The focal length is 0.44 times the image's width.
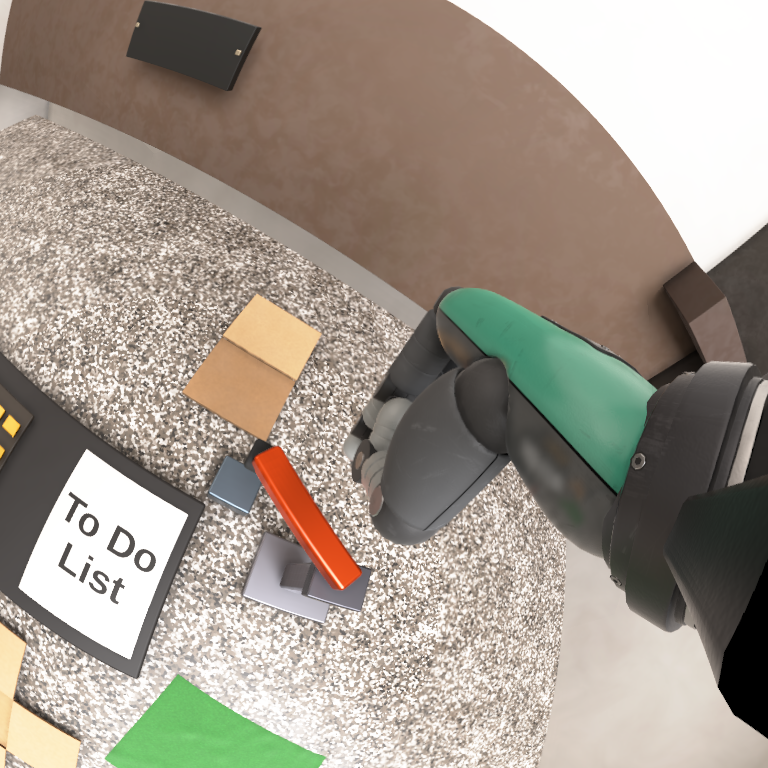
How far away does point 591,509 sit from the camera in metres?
0.062

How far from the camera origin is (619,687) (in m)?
0.930

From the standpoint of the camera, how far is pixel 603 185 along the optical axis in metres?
0.453

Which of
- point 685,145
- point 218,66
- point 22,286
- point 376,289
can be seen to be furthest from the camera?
point 376,289

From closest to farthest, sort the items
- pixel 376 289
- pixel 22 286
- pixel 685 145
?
pixel 22 286 < pixel 685 145 < pixel 376 289

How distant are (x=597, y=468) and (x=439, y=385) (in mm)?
55

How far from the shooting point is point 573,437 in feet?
0.220

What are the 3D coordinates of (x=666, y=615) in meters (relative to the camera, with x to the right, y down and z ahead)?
(0.054, 0.044, 0.038)

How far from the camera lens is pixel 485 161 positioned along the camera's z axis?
492 millimetres

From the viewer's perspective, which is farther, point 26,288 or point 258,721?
point 26,288

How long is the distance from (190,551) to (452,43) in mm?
786

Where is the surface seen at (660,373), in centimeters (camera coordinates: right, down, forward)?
(74.0, -2.8, 70.2)

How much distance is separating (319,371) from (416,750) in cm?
57.5

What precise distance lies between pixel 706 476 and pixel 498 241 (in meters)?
0.659

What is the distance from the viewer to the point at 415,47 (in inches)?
14.16

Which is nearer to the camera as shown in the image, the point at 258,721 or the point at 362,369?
the point at 258,721

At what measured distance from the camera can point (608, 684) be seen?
3.254 ft

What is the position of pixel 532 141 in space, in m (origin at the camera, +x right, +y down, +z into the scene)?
(0.253, -0.414, 0.440)

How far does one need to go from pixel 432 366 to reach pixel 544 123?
1.802 ft

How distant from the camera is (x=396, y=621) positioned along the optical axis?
0.364 meters

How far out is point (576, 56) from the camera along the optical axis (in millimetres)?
401

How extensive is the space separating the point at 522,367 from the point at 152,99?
923mm

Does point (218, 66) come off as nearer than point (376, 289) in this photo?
Yes
